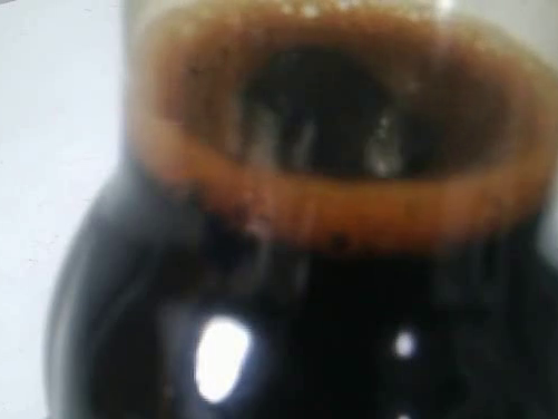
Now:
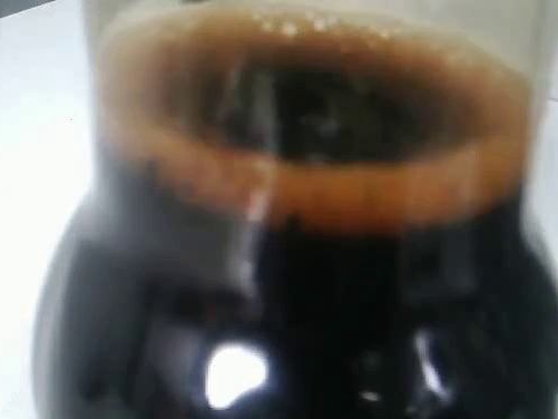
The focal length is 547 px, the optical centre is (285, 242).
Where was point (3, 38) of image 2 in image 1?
out of view
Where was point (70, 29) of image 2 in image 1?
out of view
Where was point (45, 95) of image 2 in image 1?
out of view
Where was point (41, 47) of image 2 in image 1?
out of view
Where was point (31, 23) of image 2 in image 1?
out of view
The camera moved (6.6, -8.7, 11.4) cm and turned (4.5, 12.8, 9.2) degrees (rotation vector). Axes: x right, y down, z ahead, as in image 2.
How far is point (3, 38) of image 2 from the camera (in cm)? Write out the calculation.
Match in image 1: out of view, so can't triangulate
Depth ~ 58.5 cm
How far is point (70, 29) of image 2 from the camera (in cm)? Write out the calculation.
Match in image 1: out of view, so can't triangulate
Depth ~ 61.2 cm
